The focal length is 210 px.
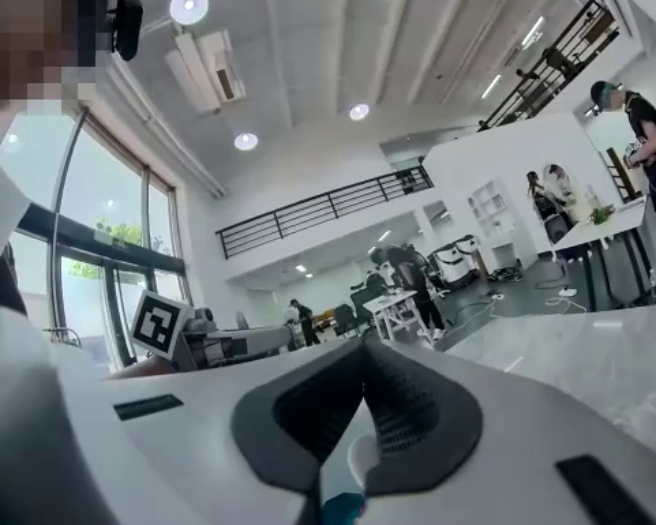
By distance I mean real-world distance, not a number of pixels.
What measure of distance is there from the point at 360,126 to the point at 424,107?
2776mm

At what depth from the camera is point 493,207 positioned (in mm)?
3333

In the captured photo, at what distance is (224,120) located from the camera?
4.312 metres

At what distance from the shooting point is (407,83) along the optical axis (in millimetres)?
4864

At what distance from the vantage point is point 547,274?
77.95 inches

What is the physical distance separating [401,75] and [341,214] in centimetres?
479.3

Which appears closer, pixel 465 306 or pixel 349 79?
pixel 465 306

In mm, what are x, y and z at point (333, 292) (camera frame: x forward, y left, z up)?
(9337, -229, -1349)

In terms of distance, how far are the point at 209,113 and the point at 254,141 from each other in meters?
1.377

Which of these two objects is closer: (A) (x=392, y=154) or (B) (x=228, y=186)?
(B) (x=228, y=186)

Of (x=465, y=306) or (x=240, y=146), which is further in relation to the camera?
(x=240, y=146)

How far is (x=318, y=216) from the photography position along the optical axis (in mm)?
5214

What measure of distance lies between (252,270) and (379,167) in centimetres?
440.8

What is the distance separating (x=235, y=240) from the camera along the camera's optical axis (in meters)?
5.138

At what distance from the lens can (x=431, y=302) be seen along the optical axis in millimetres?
2448

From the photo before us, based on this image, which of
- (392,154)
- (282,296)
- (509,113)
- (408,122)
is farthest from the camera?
(282,296)

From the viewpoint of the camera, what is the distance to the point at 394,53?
379.0 centimetres

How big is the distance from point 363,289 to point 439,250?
1.934 metres

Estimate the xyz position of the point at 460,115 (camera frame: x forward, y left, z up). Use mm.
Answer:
(5657, -4853, 5600)

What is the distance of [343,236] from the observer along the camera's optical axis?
5.011 metres

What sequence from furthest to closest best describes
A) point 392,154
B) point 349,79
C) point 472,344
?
point 392,154 > point 349,79 > point 472,344

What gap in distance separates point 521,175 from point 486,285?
221.1 cm

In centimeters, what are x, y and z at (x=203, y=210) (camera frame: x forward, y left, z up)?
(471.5, 304.4, 118.1)
